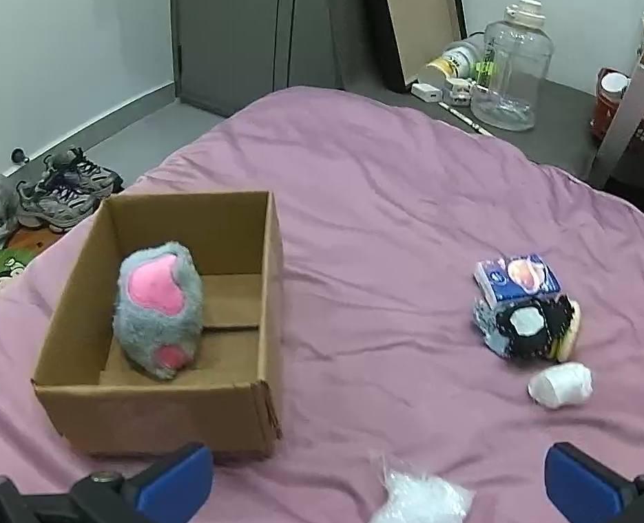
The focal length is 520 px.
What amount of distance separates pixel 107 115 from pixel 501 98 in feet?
4.225

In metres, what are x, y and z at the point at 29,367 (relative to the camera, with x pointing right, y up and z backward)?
(-0.265, -0.085, -0.399)

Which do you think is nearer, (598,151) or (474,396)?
(474,396)

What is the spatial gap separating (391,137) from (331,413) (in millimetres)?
427

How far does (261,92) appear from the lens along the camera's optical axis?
1.590 meters

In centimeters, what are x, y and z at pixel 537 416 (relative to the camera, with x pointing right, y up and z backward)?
(16.9, -12.1, -36.5)

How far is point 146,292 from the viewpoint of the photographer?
0.367m

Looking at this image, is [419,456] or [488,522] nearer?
[488,522]

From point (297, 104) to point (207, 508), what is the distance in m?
0.593

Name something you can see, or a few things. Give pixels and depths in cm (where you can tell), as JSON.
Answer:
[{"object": "purple bedsheet", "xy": [388, 197], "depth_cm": 58.5}, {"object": "grey-and-pink plush paw", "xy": [159, 307], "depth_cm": 36.9}, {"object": "large clear jug", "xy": [509, 67]}, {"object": "brown cardboard box", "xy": [159, 417], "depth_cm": 29.9}]

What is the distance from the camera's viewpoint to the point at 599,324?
44.9 centimetres

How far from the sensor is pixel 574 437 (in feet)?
1.162

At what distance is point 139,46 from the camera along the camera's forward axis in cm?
155.2

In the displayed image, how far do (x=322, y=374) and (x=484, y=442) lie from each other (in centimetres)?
14.0

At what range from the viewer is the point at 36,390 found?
11.02 inches

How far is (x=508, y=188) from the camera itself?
2.023 feet

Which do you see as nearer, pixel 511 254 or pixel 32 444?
pixel 32 444

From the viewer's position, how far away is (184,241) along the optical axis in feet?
1.503
